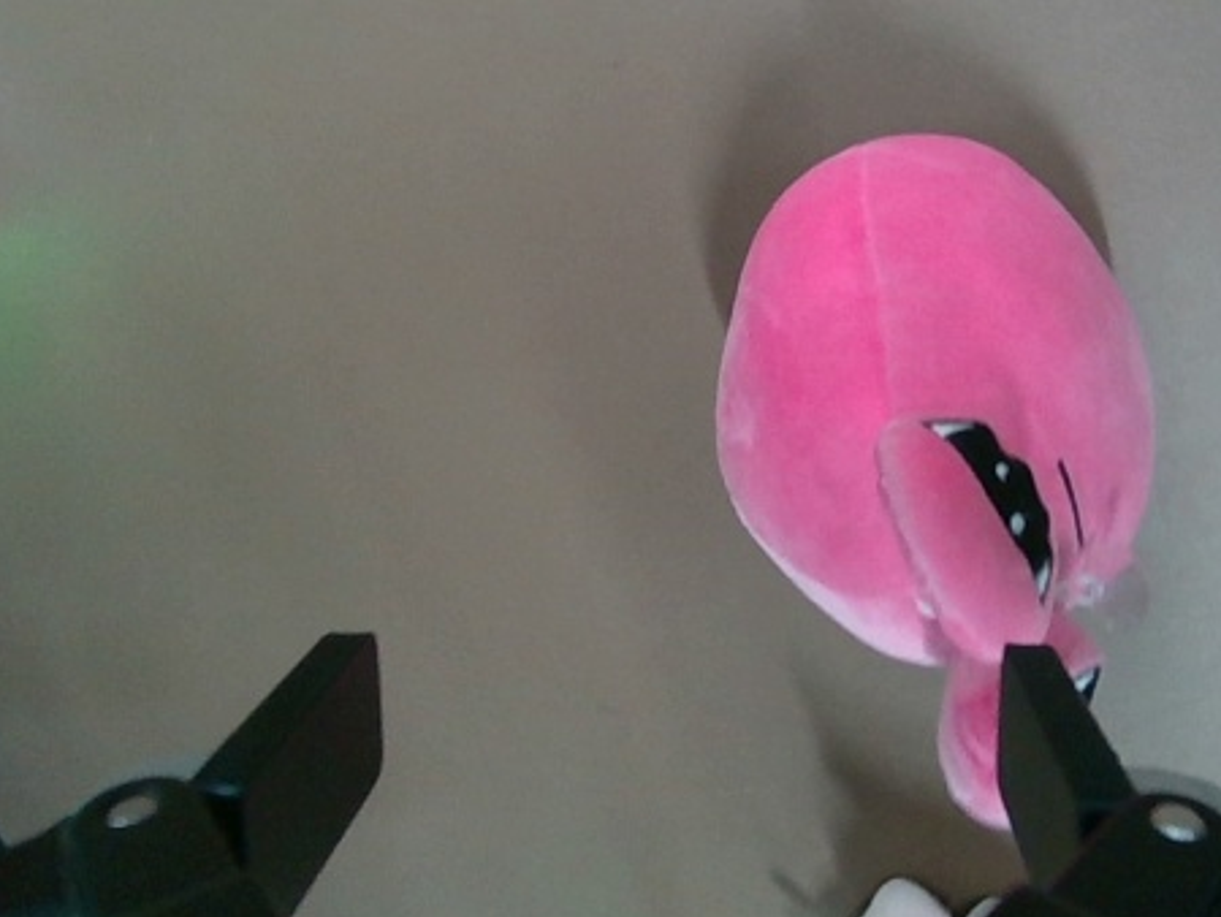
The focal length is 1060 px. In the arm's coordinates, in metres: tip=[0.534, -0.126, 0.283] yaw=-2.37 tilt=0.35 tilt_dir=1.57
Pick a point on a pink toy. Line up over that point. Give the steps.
Pink toy: at (926, 383)
Where the gripper would land: (848, 356)
Offset right in the picture ~ 0.024 m
Offset up in the picture ~ -0.002 m
Picture right, in the arm's axes = (cos(yaw), sin(yaw)) = (cos(-2.37), sin(-2.37)) = (-0.717, -0.697)
Picture up, in the arm's axes = (-sin(yaw), cos(yaw)) = (0.697, -0.717)
Move = offset right * picture right + offset up * picture up = 0.024 * (-0.717, -0.697) + (-0.002) * (0.697, -0.717) = (-0.019, -0.015) m
New position = tip + move = (0.534, -0.126) + (-0.019, -0.015) = (0.515, -0.141) m
Distance to move = sqrt((-0.019)**2 + (-0.015)**2) = 0.024 m
Lined up already (within 0.02 m)? 0.024 >= 0.02, so no
